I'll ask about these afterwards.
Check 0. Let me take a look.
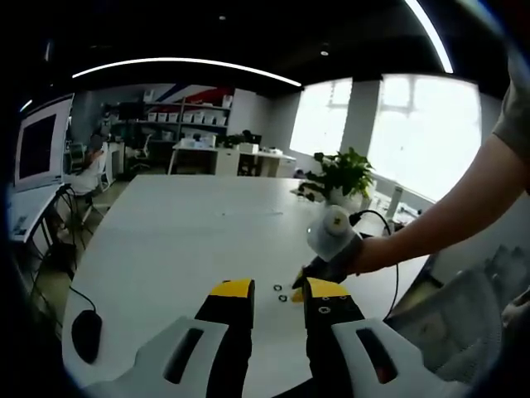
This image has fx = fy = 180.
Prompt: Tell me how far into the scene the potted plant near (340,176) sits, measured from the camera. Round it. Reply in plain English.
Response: The camera is 3ft from the potted plant near (340,176).

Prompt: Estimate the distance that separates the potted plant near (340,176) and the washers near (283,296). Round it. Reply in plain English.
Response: Straight line: 3ft.

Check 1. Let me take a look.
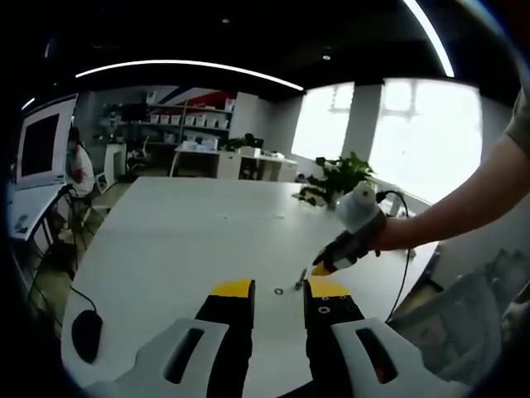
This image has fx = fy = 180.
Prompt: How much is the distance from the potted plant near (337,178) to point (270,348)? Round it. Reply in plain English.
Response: Looks like 3ft.

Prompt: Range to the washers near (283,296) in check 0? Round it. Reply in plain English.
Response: 1ft, roughly.

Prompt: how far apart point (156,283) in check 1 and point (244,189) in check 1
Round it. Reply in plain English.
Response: It comes to 3ft.

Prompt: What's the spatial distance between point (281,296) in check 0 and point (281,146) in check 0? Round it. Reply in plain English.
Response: ~16ft

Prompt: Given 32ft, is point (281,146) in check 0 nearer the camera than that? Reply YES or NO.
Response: YES

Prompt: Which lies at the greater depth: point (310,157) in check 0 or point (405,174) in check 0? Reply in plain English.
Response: Point (310,157) in check 0 lies farther out.

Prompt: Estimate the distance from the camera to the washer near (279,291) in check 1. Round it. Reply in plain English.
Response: Approximately 1ft.

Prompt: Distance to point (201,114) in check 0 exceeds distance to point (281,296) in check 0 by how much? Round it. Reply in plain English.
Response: 13ft behind.

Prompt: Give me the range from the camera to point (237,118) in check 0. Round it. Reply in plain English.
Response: That's 16ft.

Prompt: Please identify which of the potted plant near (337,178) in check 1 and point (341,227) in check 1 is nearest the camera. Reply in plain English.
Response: Point (341,227) in check 1.

